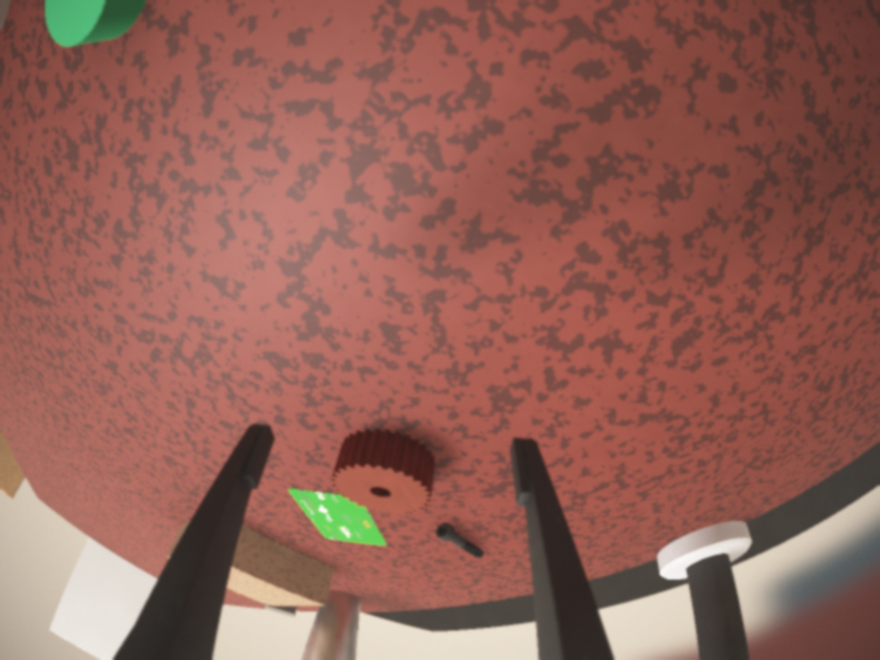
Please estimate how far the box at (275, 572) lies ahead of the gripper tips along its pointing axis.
5.3 cm
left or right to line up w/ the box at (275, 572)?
Left
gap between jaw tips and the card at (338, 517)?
21.0 cm
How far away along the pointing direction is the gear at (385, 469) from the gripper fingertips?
4.2 cm
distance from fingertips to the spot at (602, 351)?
9.4 cm
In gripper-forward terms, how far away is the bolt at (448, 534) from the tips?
5.6 cm
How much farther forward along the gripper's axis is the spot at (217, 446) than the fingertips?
7.6 cm
